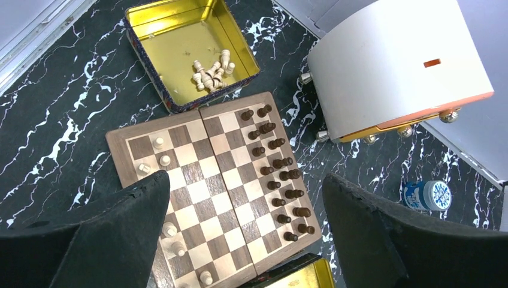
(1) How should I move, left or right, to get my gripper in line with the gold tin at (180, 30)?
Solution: It's left for the gold tin at (180, 30).
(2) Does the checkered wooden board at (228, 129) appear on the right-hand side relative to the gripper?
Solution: No
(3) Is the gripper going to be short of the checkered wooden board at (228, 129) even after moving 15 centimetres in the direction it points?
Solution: Yes
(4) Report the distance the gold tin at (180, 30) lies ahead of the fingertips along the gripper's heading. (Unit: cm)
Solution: Estimated 37.5 centimetres.
